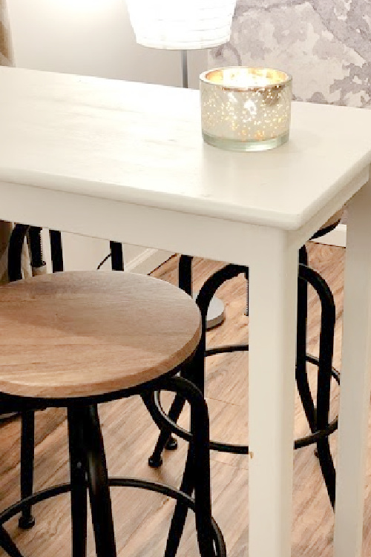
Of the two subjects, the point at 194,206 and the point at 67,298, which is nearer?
the point at 194,206

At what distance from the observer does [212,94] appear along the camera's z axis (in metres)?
1.33

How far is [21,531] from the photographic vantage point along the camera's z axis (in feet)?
6.75

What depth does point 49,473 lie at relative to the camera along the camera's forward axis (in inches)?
88.3

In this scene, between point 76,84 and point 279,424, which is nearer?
point 279,424

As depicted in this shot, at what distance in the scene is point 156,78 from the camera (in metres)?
3.27

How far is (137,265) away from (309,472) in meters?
1.21

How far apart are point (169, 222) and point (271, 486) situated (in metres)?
0.38

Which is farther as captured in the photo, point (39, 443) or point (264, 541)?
point (39, 443)

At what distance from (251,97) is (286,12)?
2.21 m

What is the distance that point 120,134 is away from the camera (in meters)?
1.44

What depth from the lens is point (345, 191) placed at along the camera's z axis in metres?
1.35

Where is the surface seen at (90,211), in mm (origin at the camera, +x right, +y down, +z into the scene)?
(-124, -87, 1290)

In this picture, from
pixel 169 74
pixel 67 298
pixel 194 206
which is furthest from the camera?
pixel 169 74

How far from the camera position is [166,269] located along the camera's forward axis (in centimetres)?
333

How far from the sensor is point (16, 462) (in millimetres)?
2287

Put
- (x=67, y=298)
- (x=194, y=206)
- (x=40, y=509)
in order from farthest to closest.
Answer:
1. (x=40, y=509)
2. (x=67, y=298)
3. (x=194, y=206)

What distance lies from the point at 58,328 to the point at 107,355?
12 centimetres

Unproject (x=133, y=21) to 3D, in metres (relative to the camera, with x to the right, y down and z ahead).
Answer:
(-0.14, -0.72, 2.78)

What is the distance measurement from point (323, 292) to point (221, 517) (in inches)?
24.4

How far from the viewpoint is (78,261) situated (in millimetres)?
2880

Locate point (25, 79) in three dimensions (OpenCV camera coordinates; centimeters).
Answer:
(-28, -35, 176)

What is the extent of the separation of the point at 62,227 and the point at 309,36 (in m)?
2.27
